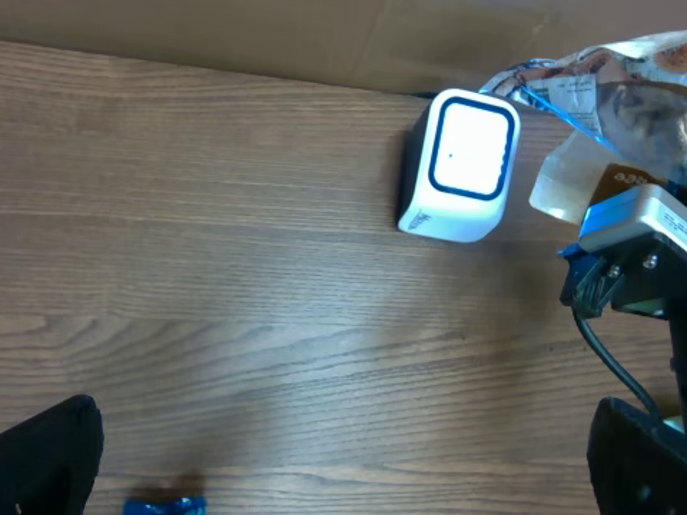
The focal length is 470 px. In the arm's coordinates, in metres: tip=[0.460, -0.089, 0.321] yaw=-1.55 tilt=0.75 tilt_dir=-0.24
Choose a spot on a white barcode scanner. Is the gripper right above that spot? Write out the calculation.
White barcode scanner: at (463, 138)
Where the gripper would land: (249, 393)
Error right in the picture ~ 0.172 m
Error up in the picture ~ 0.221 m
Picture right, in the arm's axes = (cos(yaw), sin(yaw)) = (cos(-1.55), sin(-1.55)) = (0.021, -1.000)
Picture up, in the arm's axes = (-sin(yaw), cos(yaw)) = (1.000, 0.021)
Move = error right * picture right + error up * picture up = 0.172 * (0.021, -1.000) + 0.221 * (1.000, 0.021) = (0.225, -0.167) m
New position = tip + move = (0.460, -0.089) + (0.225, -0.167) = (0.685, -0.256) m
Distance to move = sqrt(0.225**2 + (-0.167)**2) = 0.280 m
Lined up (within 0.02 m)? 0.280 >= 0.02, so no
